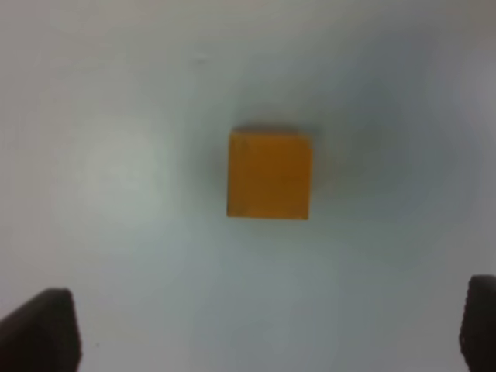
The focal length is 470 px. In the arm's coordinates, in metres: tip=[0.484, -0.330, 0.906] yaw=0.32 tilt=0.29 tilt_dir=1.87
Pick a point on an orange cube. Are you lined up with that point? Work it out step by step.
Orange cube: pixel (270, 175)
Going straight down, the gripper lands at: (245, 225)
Error right in the image ≈ 0.011 m
Error up in the image ≈ 0.025 m
Image right, in the arm's axes = (cos(yaw), sin(yaw)) = (cos(0.32), sin(0.32)) = (0.949, 0.315)
Image up, in the arm's axes = (-sin(yaw), cos(yaw)) = (-0.315, 0.949)
Move = error right × image right + error up × image up = 0.011 × (0.949, 0.315) + 0.025 × (-0.315, 0.949) = (0.003, 0.027) m
New position = tip + move = (0.484, -0.330) + (0.003, 0.027) = (0.487, -0.303) m
Distance to move = √(0.003² + 0.027²) = 0.027 m
Lined up (within 0.02 m)? 0.027 ≥ 0.02, so no
